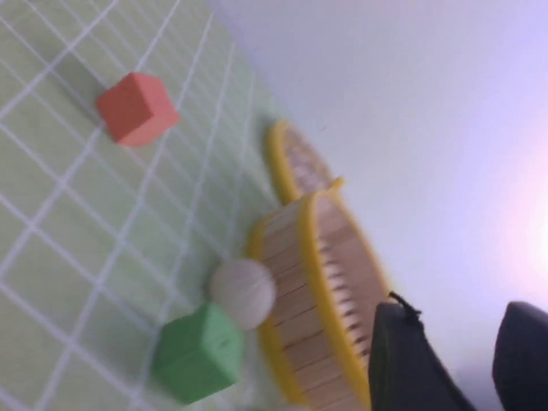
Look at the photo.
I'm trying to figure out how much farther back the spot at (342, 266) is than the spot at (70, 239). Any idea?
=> Approximately 0.328 metres.
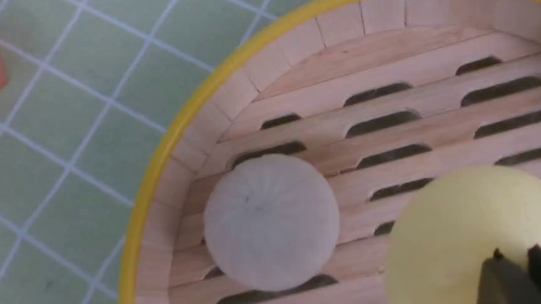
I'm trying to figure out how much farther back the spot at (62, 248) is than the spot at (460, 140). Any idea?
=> Approximately 0.057 metres.
